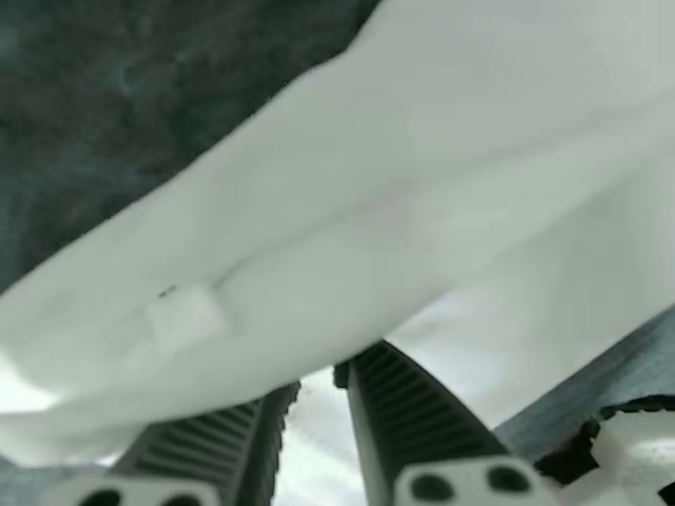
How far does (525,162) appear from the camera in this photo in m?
0.139

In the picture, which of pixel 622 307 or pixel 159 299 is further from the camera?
pixel 622 307

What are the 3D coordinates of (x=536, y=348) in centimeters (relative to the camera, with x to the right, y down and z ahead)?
(6.4, 3.0, 15.2)

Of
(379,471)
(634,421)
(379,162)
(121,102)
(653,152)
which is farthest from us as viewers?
(634,421)

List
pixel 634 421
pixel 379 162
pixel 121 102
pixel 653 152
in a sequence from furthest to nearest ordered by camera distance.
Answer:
1. pixel 634 421
2. pixel 653 152
3. pixel 379 162
4. pixel 121 102

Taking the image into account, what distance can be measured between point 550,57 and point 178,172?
99 millimetres

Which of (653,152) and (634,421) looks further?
(634,421)

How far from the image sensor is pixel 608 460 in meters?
0.215

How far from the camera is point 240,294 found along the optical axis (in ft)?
0.441

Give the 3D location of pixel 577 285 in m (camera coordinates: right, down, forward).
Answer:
(0.086, 0.011, 0.169)

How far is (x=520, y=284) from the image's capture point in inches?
6.58

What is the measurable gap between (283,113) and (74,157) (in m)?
0.048

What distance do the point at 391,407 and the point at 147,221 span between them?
0.076 meters

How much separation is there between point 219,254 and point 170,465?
0.166 ft

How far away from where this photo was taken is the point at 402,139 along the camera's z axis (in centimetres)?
12.5

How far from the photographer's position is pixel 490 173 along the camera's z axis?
5.45 inches

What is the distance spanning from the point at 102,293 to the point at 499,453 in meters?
0.101

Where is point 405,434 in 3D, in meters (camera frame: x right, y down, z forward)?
(0.016, 0.042, 0.112)

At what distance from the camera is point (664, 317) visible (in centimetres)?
17.2

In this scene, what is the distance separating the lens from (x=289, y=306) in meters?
0.139

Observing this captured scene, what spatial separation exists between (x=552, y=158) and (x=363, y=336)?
7.8 cm

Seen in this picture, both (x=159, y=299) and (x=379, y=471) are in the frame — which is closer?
(x=379, y=471)

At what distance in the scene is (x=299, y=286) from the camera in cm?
13.8
